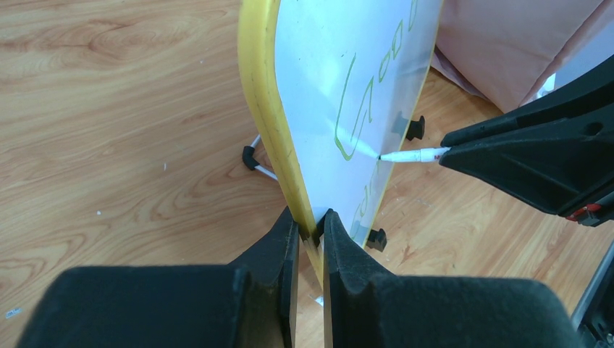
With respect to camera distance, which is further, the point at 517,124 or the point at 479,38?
the point at 479,38

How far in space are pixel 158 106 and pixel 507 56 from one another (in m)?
0.400

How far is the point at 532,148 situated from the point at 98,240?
314 millimetres

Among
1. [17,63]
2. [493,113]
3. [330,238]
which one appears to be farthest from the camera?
[493,113]

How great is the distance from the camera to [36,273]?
0.227m

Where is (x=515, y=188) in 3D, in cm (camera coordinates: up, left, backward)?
(-0.7, -13.4, -20.5)

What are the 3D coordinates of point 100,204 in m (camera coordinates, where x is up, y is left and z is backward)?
(-0.022, 0.175, -0.255)

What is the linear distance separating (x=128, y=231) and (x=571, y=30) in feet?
1.503

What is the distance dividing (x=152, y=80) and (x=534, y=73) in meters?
0.426

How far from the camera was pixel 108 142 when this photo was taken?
27.3cm

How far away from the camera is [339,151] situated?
13.2 cm

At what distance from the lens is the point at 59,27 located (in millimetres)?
290

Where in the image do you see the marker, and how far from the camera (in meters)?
[409, 155], 0.230 meters

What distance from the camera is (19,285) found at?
0.221 meters

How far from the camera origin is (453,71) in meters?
0.463

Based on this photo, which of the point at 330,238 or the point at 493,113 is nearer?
the point at 330,238

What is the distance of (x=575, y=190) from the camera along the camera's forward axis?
185 mm

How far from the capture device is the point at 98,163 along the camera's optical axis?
0.265 metres
